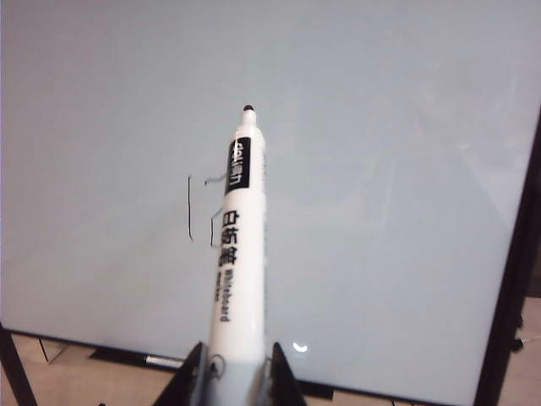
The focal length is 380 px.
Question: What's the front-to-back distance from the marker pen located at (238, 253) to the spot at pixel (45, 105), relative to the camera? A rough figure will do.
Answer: Depth difference is 25 inches.

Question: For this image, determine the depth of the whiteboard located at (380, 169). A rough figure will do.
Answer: Somewhere near 25 inches.

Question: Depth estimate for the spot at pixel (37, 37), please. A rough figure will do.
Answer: It's roughly 27 inches from the lens.

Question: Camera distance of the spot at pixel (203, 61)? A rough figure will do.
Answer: I'd estimate 25 inches.

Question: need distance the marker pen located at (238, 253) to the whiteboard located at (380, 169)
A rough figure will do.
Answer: They're about 21 inches apart.

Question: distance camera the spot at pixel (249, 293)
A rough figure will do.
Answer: I'd estimate 4 inches.

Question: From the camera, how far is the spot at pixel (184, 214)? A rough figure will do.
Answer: 30 inches, roughly.

